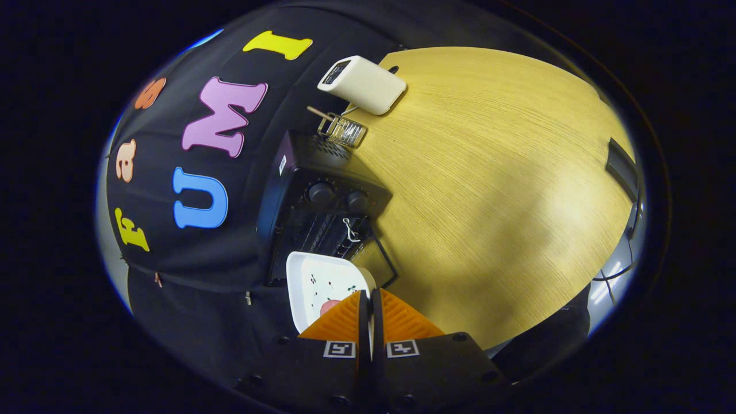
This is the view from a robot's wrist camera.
Estimate the distance between the camera and the wooden stick at (319,112). Use a full sentence. The wooden stick at (319,112) sits 0.439 metres from the camera.
farther from camera: pixel (486,173) or pixel (354,187)? Use a full sentence. Of pixel (486,173) and pixel (354,187), the one farther from the camera is pixel (354,187).
I'd like to know which is nearer the camera: pixel (353,151) or pixel (447,269). Use a full sentence. Comparing pixel (353,151) and pixel (447,269), the smaller distance from the camera belongs to pixel (447,269).
Camera distance of pixel (315,149)? Use a full sentence. Pixel (315,149) has a depth from the camera of 0.317 metres.
